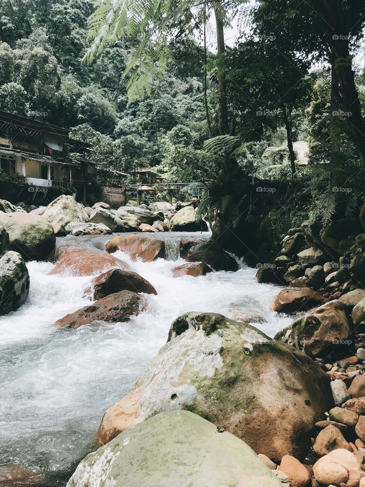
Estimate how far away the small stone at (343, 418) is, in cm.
230.5
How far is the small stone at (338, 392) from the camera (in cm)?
263.1
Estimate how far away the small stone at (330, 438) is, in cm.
215.0
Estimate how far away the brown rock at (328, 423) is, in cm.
228.7
